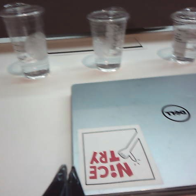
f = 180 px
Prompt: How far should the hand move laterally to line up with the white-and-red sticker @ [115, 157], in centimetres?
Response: 4.4 centimetres right

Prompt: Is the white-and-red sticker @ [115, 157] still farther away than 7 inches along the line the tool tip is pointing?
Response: no

